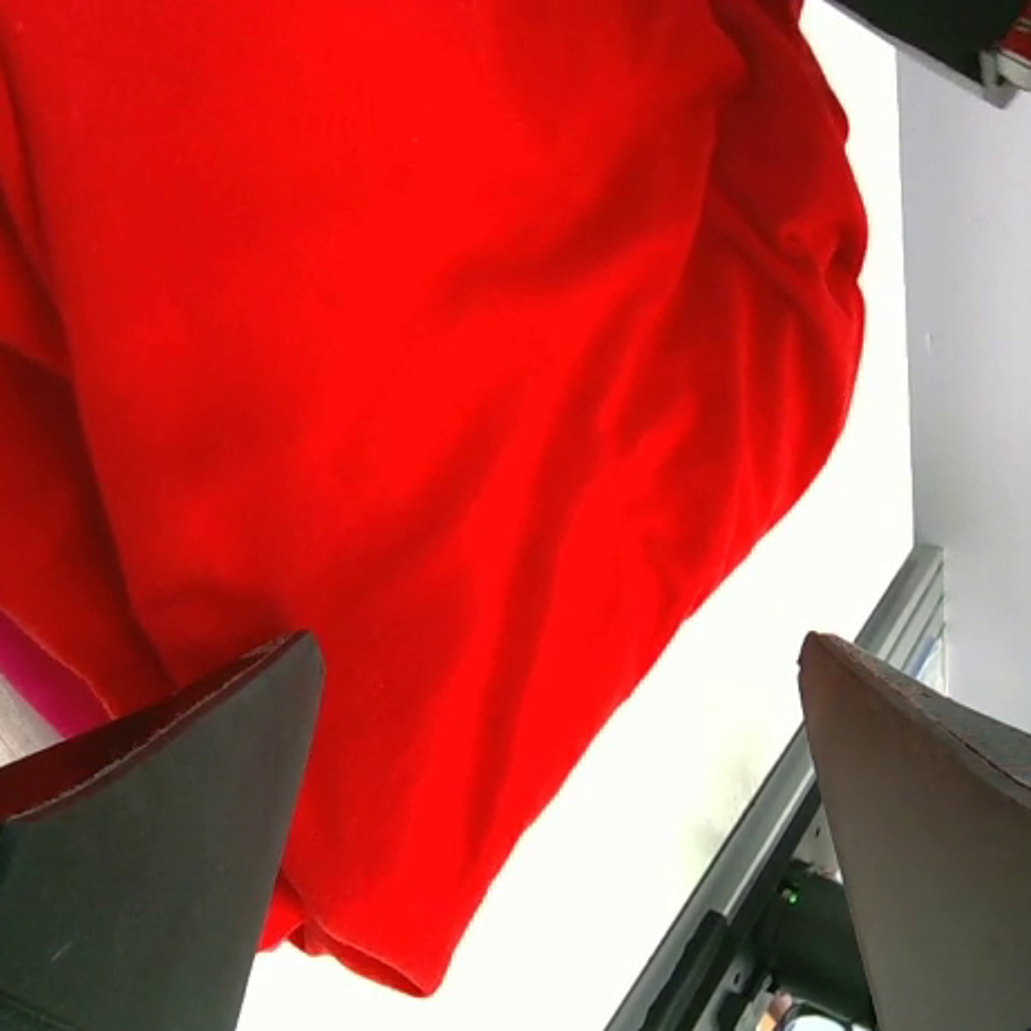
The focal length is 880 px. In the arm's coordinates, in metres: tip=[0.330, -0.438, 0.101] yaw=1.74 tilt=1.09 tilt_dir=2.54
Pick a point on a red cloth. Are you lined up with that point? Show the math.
Red cloth: pixel (412, 329)
Spot straight below the gripper: (409, 618)
Gap right in the picture ~ 0.004 m
Gap up in the picture ~ 0.055 m
Picture right, in the arm's axes = (cos(yaw), sin(yaw)) = (cos(1.74), sin(1.74)) = (-0.168, 0.986)
Picture up, in the arm's axes = (-sin(yaw), cos(yaw)) = (-0.986, -0.168)
Move = gap right * picture right + gap up * picture up = 0.004 * (-0.168, 0.986) + 0.055 * (-0.986, -0.168) = (-0.055, -0.005) m
Target = tip + move = (0.330, -0.438) + (-0.055, -0.005) = (0.275, -0.443) m
Length of the move = sqrt((-0.055)**2 + (-0.005)**2) = 0.055 m
Lined up (within 0.02 m)? 0.055 >= 0.02, so no
